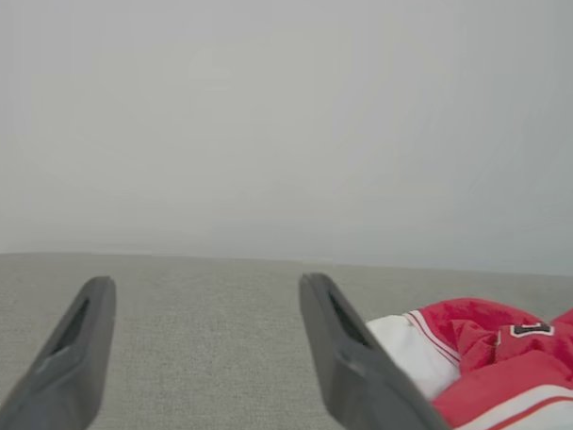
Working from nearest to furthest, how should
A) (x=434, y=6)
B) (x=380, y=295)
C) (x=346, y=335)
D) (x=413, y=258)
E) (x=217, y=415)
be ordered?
(x=346, y=335)
(x=217, y=415)
(x=380, y=295)
(x=434, y=6)
(x=413, y=258)

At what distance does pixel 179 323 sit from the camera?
405mm

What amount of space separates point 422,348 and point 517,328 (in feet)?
0.23

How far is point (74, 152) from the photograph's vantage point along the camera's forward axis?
577 millimetres

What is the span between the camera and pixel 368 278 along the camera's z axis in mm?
527

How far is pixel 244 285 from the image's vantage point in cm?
47.6

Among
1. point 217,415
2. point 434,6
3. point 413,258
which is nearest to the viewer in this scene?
point 217,415

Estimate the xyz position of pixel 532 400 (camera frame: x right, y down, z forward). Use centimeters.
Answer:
(14.3, 10.9, 29.0)

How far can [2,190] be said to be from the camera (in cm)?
57.6

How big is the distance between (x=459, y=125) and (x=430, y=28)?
0.14 m

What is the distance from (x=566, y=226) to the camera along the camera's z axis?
31.28 inches

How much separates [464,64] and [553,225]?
316 millimetres

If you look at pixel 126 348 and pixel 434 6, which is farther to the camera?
pixel 434 6

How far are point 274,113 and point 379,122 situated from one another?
0.14 metres

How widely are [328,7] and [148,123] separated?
0.27 meters

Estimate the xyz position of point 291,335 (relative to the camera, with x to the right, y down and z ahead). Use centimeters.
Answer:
(0.4, 10.6, 40.7)

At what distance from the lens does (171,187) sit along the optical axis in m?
0.62

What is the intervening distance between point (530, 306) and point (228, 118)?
400 millimetres

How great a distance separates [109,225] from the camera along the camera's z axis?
62.8 cm

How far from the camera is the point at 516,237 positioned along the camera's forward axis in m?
0.78

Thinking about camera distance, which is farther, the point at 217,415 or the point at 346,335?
the point at 217,415

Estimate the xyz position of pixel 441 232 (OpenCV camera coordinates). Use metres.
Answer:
(0.233, 0.028, 0.748)

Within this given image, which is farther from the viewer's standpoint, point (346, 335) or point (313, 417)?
point (313, 417)
